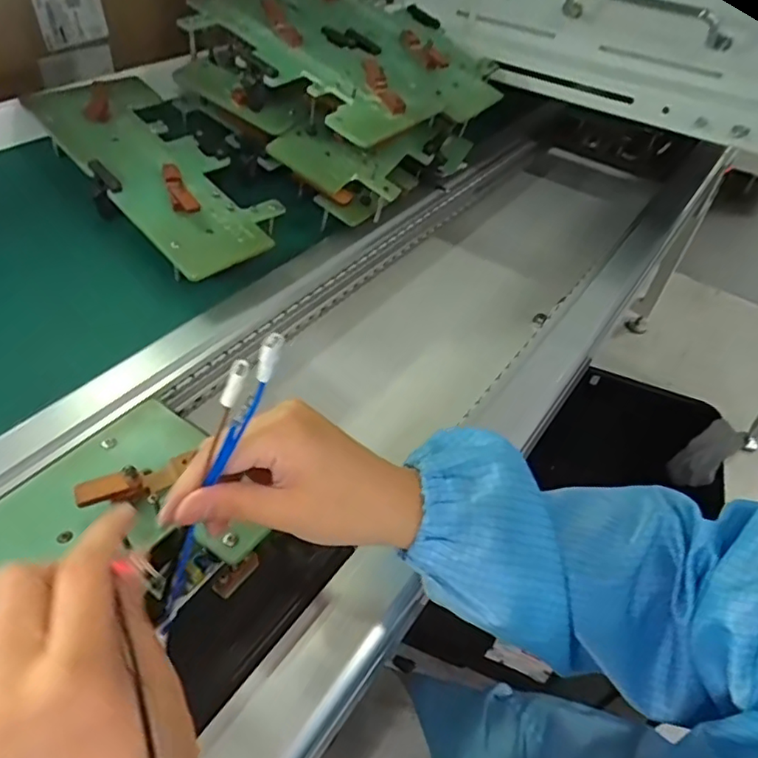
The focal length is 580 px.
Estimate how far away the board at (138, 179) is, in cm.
57.1
